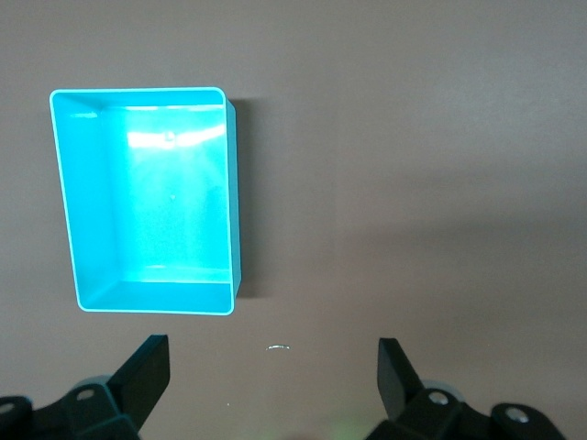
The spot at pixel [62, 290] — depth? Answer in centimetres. 64.2
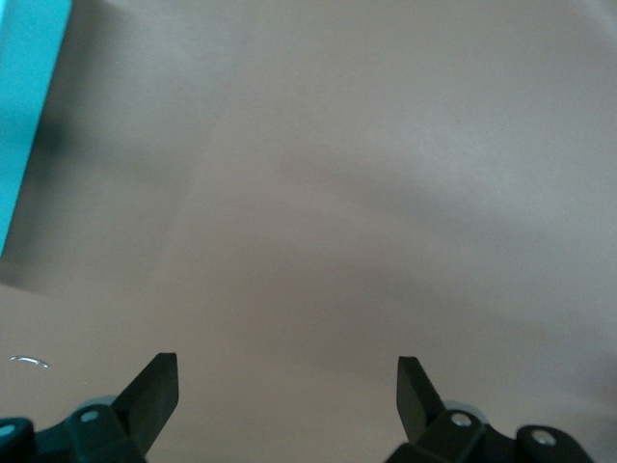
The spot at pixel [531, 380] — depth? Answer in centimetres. 56.2
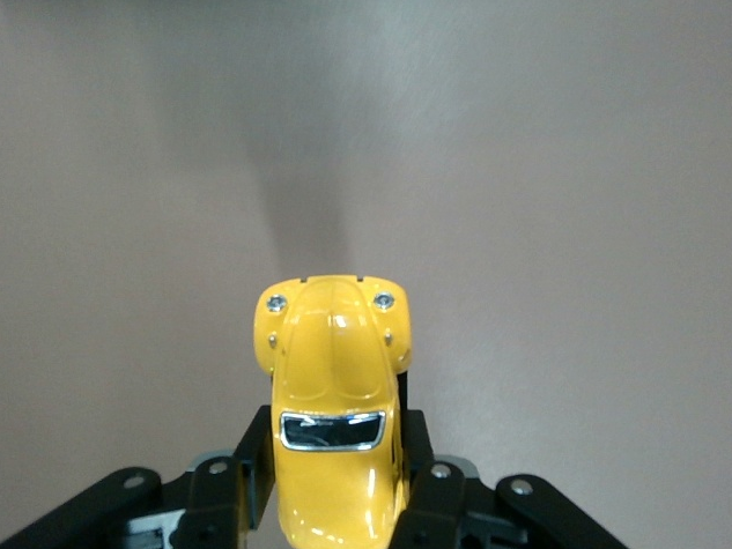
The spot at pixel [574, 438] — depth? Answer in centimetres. 31.4
